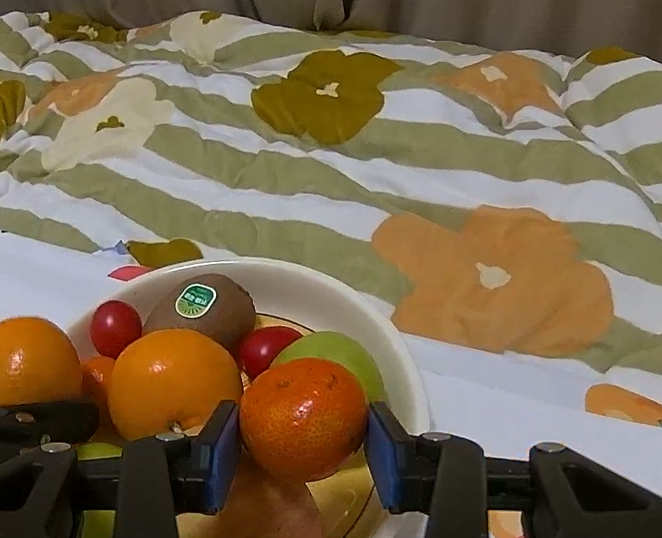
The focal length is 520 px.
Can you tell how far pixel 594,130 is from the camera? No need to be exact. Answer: 80 cm
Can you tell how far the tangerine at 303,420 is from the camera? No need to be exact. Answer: 12 cm
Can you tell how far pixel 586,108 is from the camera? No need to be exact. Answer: 83 cm
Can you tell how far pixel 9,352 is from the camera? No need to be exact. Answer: 17 cm
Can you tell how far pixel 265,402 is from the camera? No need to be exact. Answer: 13 cm
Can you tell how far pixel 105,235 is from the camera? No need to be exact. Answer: 67 cm
